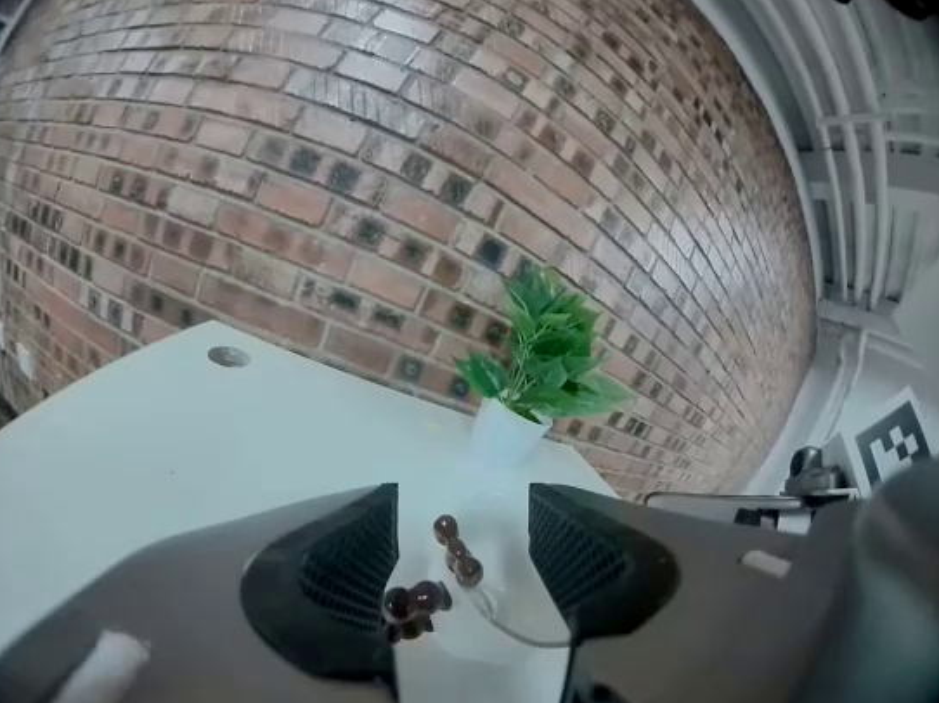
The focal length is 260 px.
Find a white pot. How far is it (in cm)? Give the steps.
Pixel: (503, 437)
Edge pixels: (473, 424), (532, 448)
Size in the image = √((532 − 473)² + (448 − 424)²) = 64 px
Physical size ≈ 9.0 cm
Depth = focal length × physical size ÷ size in the image = 260 × 9.0 ÷ 64 = 36.6 cm
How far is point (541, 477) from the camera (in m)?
0.410
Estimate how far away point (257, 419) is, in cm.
23.3
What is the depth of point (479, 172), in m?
0.359
